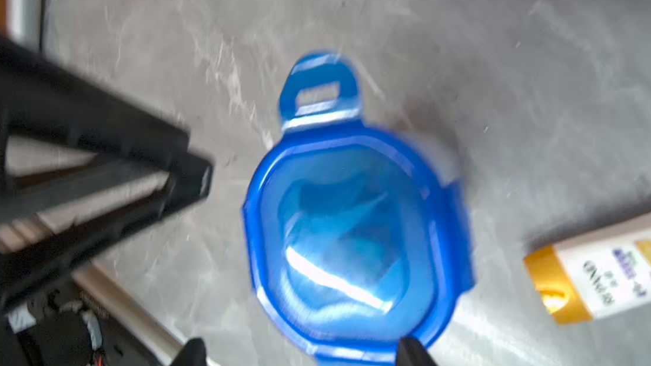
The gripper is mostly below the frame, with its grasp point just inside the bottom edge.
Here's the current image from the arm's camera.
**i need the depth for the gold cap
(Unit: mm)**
219

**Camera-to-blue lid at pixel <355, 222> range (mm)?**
140

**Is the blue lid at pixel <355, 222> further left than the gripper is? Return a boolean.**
False

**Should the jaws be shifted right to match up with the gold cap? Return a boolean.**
True

